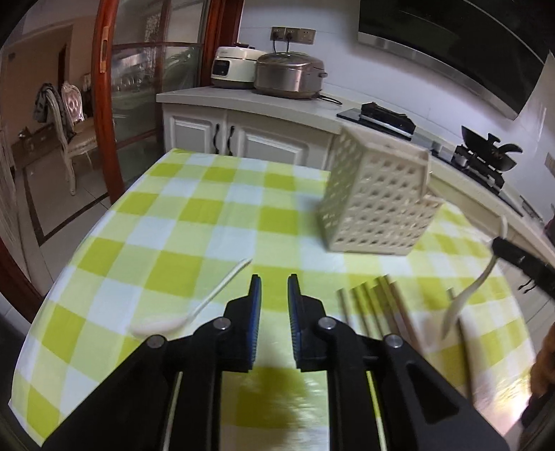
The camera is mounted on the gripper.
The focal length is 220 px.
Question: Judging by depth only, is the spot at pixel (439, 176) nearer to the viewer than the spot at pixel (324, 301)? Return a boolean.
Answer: false

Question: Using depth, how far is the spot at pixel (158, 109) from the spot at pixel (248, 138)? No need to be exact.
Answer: 68 cm

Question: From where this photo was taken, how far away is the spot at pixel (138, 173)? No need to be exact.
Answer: 102 cm

